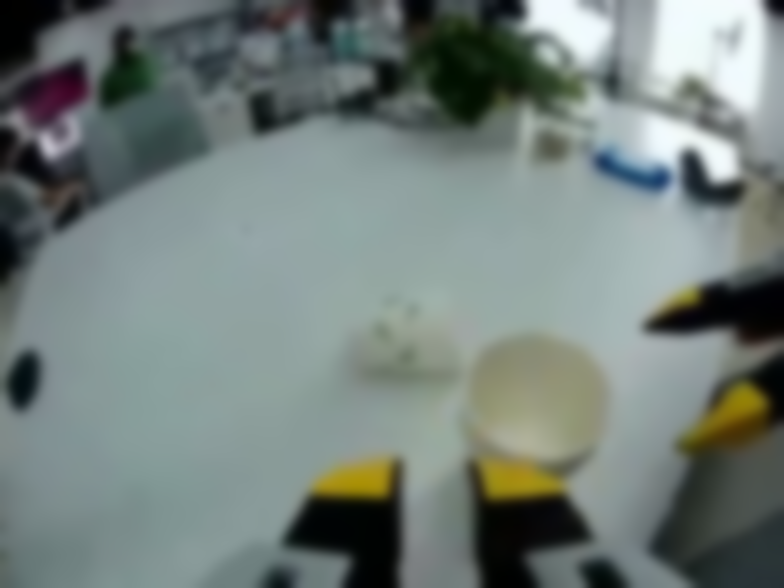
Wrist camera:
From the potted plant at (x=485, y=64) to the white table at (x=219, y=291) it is 23 inches.
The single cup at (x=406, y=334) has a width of 3 inches.
